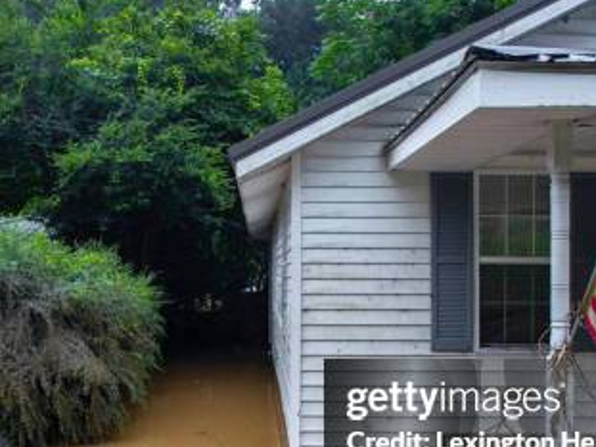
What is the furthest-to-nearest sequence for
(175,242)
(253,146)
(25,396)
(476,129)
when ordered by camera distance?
1. (175,242)
2. (25,396)
3. (253,146)
4. (476,129)

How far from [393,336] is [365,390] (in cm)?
53

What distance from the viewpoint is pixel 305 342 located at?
6.68 m

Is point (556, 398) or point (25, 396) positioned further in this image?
point (25, 396)

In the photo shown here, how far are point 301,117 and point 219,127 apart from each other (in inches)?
413

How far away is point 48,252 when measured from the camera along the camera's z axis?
905 cm

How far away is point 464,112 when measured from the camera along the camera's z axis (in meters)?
4.50

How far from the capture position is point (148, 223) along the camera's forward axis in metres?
16.2

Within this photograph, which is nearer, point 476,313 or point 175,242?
point 476,313

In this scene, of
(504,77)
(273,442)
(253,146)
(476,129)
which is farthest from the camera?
(273,442)

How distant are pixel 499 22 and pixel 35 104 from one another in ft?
38.9

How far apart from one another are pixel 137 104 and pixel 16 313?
26.9 ft

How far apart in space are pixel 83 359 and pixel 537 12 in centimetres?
562

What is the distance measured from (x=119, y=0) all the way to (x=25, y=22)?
5.13 m

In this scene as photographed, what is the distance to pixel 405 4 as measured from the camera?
22.4m

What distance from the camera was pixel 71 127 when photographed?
1582 cm

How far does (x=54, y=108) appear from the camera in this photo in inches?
628

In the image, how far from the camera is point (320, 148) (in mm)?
6804

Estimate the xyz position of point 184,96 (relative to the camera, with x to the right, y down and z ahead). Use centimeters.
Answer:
(-231, -256, 1560)

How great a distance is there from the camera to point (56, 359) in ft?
26.7

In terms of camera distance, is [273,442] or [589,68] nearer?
[589,68]

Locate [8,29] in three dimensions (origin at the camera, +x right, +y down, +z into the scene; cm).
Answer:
(-627, -419, 1636)

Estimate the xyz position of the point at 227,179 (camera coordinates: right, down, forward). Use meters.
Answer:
(-1.45, -0.88, 15.49)
